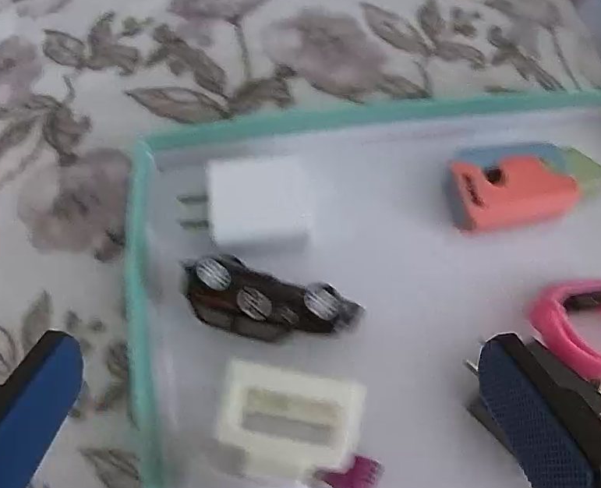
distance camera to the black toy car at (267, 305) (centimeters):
18
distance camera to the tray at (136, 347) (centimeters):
18
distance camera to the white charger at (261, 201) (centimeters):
20
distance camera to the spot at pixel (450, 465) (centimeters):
19
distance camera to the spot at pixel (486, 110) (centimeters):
23
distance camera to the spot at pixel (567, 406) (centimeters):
8
